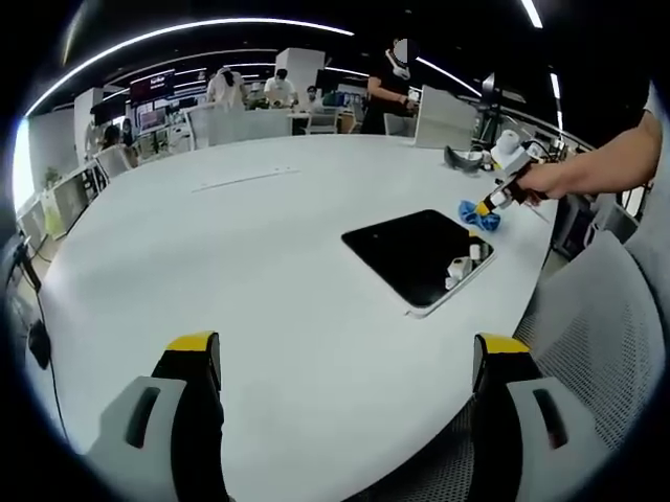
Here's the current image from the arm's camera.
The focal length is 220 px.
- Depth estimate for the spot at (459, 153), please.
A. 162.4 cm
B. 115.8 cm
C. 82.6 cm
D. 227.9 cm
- B
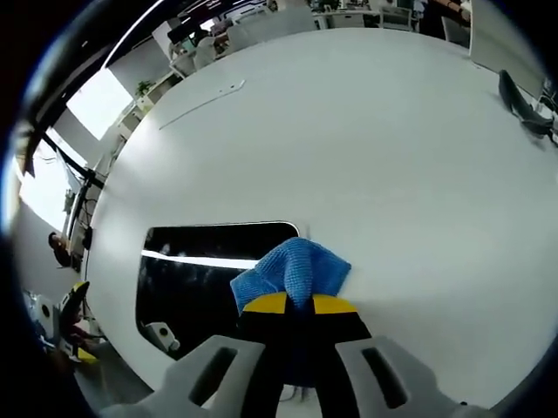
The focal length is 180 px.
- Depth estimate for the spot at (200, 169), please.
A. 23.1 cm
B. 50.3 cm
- A
